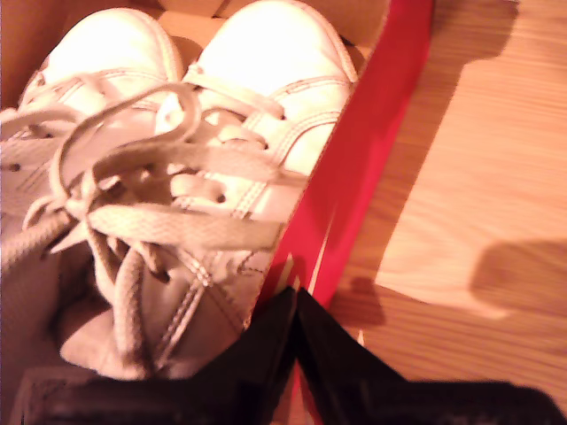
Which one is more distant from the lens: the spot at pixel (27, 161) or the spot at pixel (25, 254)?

spot at pixel (27, 161)

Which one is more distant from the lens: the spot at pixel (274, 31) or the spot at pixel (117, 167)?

spot at pixel (274, 31)

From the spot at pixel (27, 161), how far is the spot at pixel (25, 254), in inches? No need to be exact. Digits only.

2

